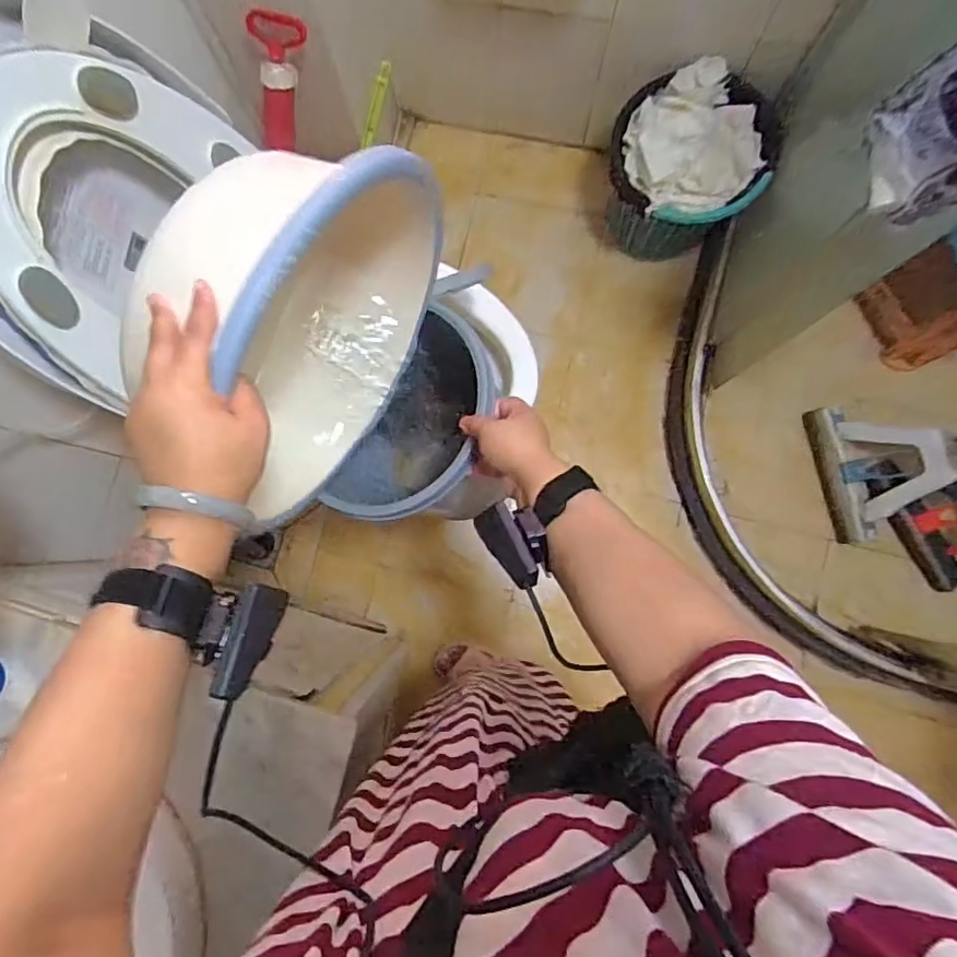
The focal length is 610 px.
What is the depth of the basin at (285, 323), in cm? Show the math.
Opposite edges: (270, 152), (270, 528)
True size ≈ 34.1 cm
Size in pixels = 528 − 152 = 376 px
Depth = focal length × true size / size in pixels = 610 × 34.1 / 376 = 55.3 cm
